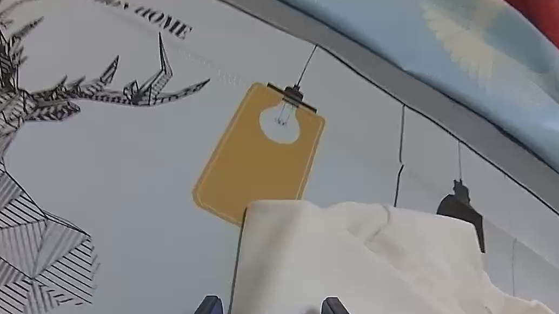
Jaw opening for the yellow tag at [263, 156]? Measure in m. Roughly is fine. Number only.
0.06
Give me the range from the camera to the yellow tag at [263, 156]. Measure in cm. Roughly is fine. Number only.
25
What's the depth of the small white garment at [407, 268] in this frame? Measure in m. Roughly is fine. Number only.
0.22
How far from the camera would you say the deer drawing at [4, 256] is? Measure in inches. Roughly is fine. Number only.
6
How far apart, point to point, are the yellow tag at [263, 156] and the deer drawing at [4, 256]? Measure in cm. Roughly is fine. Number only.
16
